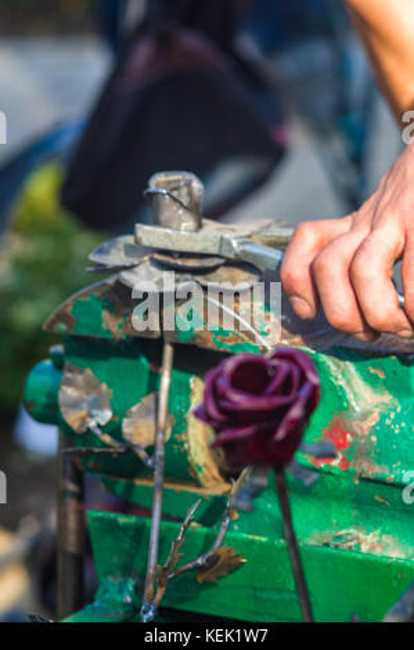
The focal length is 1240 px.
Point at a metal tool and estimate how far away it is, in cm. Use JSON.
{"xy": [216, 244], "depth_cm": 86.3}
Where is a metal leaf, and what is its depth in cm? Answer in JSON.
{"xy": [83, 400], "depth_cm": 89.8}
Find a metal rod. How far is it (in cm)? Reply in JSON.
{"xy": [158, 484], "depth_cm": 81.0}
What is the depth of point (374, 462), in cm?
81.8
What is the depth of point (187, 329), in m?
0.845
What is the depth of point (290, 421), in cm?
60.4
